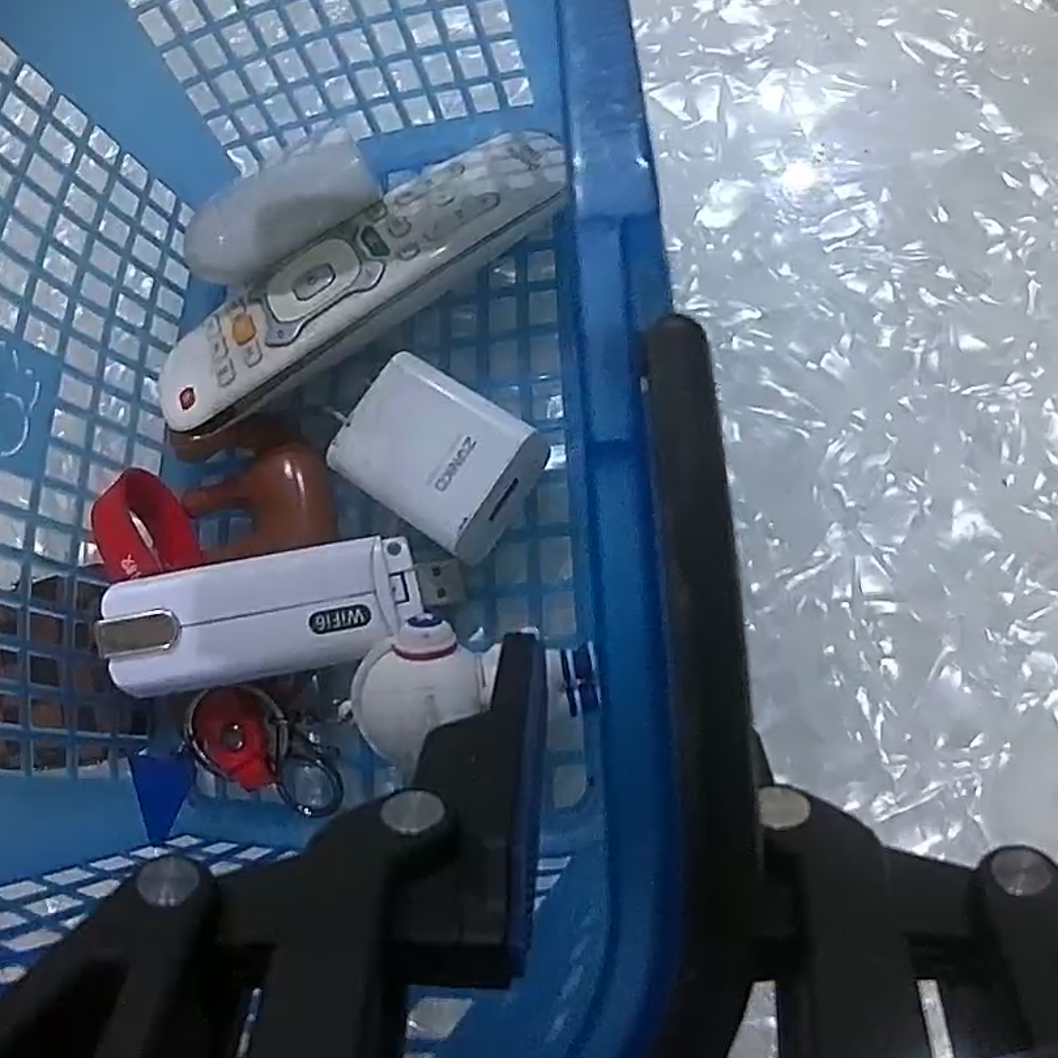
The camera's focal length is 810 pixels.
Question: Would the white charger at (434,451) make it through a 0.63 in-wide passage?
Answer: Nope

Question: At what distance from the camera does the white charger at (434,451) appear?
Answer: 8 in

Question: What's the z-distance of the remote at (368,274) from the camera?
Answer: 8 in

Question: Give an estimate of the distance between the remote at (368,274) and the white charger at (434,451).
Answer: 2 in

